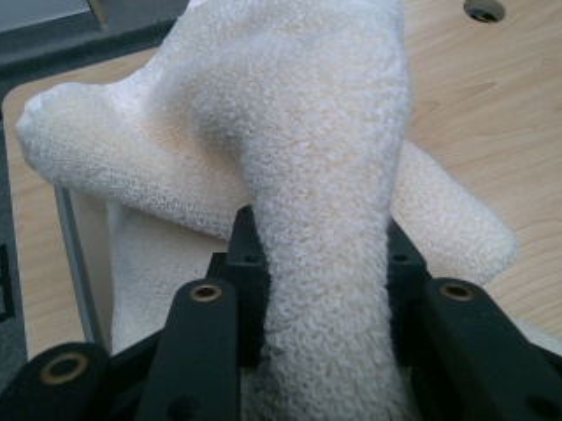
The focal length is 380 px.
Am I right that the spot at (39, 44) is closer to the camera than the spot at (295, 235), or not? No.
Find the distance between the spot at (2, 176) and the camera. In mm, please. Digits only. 1045
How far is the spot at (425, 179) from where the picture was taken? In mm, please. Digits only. 141
